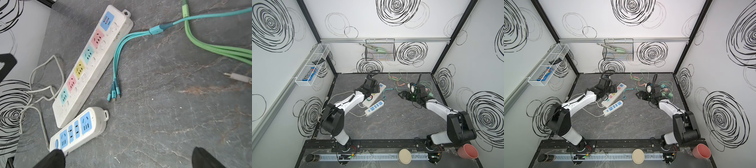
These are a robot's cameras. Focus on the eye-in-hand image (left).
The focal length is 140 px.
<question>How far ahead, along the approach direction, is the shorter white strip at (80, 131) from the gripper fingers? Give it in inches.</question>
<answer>5.7 inches from the fingertips.</answer>
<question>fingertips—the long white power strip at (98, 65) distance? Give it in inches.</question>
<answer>8.8 inches, roughly.</answer>
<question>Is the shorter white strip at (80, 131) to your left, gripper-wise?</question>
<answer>Yes</answer>
